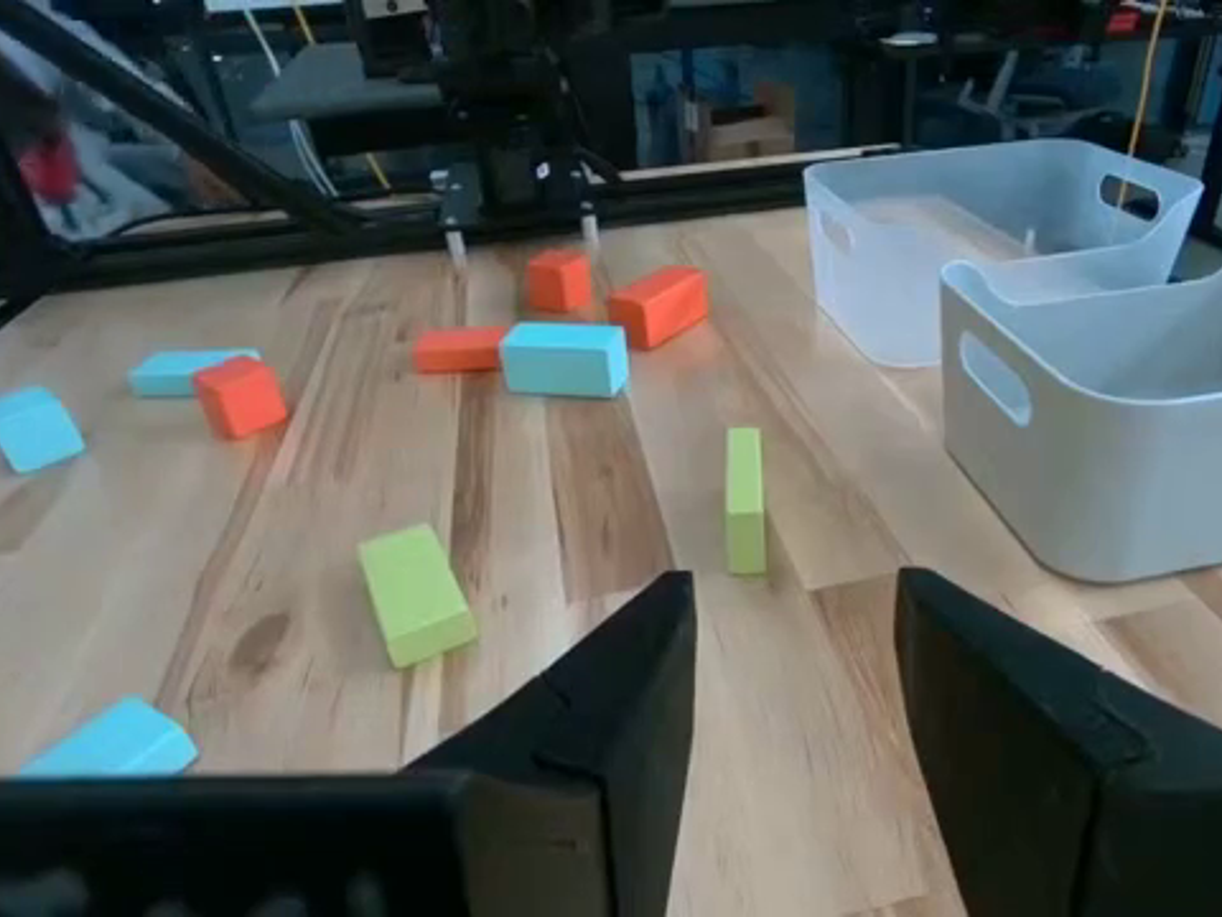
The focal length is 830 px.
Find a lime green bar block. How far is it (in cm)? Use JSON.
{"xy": [421, 610], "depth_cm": 28.9}
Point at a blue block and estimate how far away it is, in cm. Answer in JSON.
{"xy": [563, 357], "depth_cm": 43.3}
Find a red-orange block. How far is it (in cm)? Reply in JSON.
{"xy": [235, 385], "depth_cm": 41.9}
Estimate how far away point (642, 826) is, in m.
0.07
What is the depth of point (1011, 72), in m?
3.60
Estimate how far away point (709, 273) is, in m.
0.60
